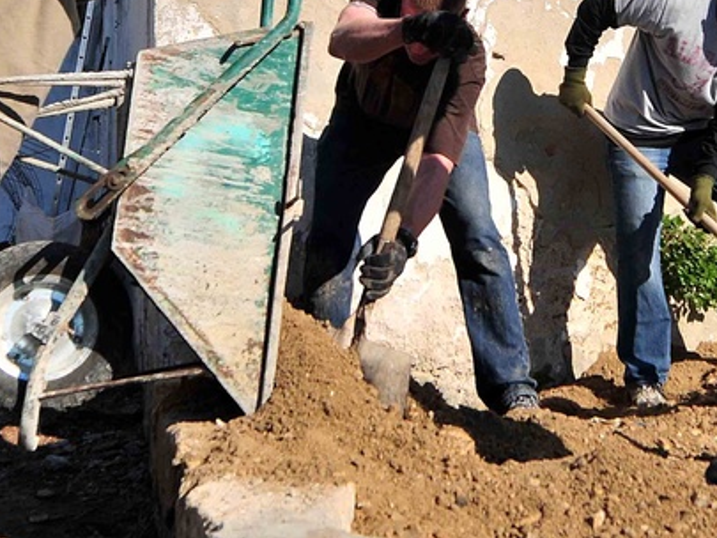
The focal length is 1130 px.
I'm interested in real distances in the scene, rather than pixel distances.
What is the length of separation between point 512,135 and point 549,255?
45 cm

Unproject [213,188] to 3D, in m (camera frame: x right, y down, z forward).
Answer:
(-0.34, -0.19, 2.74)

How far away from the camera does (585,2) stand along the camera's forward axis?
3.65 m

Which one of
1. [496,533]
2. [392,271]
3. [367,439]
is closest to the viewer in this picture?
[496,533]

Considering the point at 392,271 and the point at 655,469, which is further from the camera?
the point at 392,271

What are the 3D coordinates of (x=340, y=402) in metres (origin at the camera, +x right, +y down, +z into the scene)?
(-0.03, 0.31, 2.70)

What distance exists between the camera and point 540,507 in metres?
2.20

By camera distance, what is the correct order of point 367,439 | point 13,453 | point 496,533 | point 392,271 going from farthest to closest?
1. point 13,453
2. point 392,271
3. point 367,439
4. point 496,533

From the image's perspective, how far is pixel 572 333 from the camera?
3.99m

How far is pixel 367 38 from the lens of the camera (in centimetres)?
318

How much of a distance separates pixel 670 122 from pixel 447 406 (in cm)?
122

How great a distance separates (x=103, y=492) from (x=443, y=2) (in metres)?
1.76

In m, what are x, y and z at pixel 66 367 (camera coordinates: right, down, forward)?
(-0.85, 0.28, 3.54)

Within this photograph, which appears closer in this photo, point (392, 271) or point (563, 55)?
point (392, 271)

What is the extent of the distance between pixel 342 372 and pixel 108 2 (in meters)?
3.83

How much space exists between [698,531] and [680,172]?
200cm

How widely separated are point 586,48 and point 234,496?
2.12m

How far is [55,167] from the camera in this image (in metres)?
2.95

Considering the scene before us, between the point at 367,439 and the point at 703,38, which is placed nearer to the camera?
the point at 367,439

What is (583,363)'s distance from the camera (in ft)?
13.1

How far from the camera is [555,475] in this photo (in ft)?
7.92

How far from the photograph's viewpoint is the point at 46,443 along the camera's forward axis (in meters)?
3.98

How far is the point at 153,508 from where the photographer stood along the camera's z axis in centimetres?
322
